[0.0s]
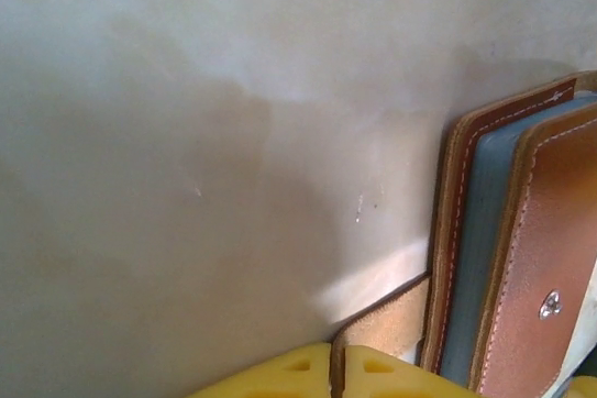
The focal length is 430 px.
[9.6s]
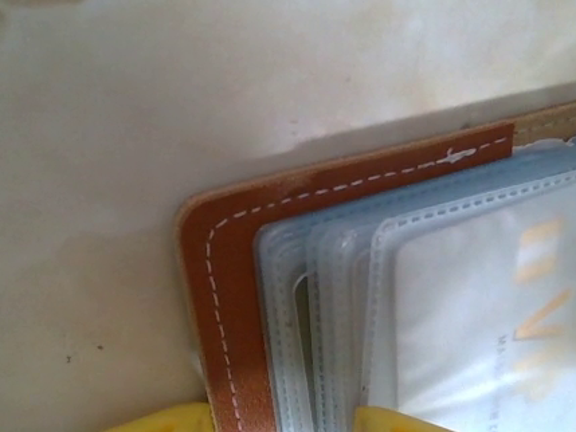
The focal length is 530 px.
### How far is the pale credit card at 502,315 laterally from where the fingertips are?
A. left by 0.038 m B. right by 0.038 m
B. right by 0.038 m

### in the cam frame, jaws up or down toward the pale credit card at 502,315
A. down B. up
B. up

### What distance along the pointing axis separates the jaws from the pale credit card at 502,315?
0.006 m

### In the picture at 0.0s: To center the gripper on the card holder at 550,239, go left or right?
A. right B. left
A. right

